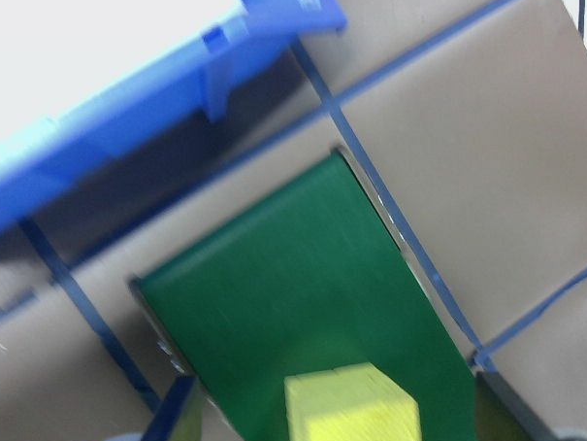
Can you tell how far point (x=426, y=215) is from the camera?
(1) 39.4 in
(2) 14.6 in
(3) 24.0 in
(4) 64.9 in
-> 2
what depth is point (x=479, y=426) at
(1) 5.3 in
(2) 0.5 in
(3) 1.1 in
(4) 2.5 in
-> 1
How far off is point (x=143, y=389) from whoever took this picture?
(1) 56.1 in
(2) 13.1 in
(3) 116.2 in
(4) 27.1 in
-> 2
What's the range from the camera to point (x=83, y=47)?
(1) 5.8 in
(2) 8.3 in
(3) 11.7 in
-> 3
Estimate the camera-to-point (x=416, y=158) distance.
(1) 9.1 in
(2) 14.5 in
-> 2
